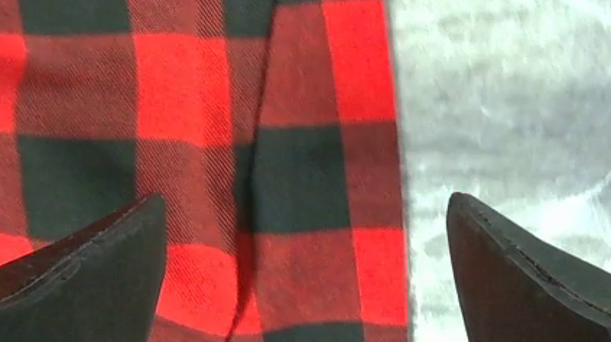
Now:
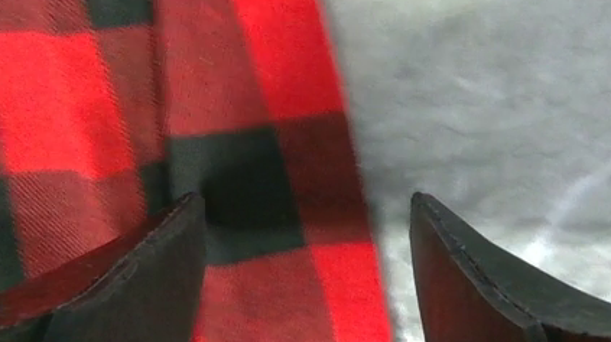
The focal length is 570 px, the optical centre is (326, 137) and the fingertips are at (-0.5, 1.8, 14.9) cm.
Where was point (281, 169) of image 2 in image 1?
[341, 161]
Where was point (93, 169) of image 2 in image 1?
[203, 141]
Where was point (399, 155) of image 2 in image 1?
[430, 162]
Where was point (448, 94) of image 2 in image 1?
[473, 118]
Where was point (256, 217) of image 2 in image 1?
[315, 197]
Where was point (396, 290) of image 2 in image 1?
[415, 278]
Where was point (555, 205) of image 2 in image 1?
[549, 218]
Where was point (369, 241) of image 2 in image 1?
[400, 231]
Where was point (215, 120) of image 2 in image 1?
[297, 117]
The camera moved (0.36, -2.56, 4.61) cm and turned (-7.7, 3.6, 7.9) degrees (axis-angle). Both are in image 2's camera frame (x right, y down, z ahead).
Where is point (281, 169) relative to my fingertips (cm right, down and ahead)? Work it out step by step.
Same point in image 1: (341, 161)
Lens distortion: small
Without the rotation = (341, 161) rotated by (7.7, -3.6, -7.9) degrees = (303, 85)
Shift in y = 85 − 169 = -84 px
Pixels from centre = 85 − 137 = -52 px
Depth = (focal length × move down − pixels from centre × move ahead) / shift = (570 × (-2.56) − (-52) × 4.61) / (-84) = (-1459.2 − (-239.72)) / (-84) = -1219.48 / (-84) = 14.5 cm
Right of the camera = (x − centre x) × depth / focal length = (281 − 326) × 14.5 / 570 = -1.1 cm
Down from the camera = (y − centre y) × depth / focal length = (169 − 137) × 14.5 / 570 = 0.8 cm
From the fingertips = (right, down, depth) − fingertips = (-1.1, 0.8, 14.5) − (-0.5, 1.8, 14.9) = (-0.6, -1.0, -0.4) cm
Between the fingers? maybe
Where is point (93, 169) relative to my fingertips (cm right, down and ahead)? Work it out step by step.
Same point in image 1: (203, 141)
Lens distortion: small
Without the rotation = (203, 141) rotated by (7.7, -3.6, -7.9) degrees = (161, 84)
Shift in y = 84 − 169 = -85 px
Pixels from centre = 84 − 137 = -53 px
Depth = (focal length × move down − pixels from centre × move ahead) / shift = (570 × (-2.56) − (-53) × 4.61) / (-85) = (-1459.2 − (-244.33)) / (-85) = -1214.87 / (-85) = 14.3 cm
Right of the camera = (x − centre x) × depth / focal length = (93 − 326) × 14.3 / 570 = -5.8 cm
Down from the camera = (y − centre y) × depth / focal length = (169 − 137) × 14.3 / 570 = 0.8 cm
From the fingertips = (right, down, depth) − fingertips = (-5.8, 0.8, 14.3) − (-0.5, 1.8, 14.9) = (-5.3, -1.0, -0.6) cm
Between the fingers? no
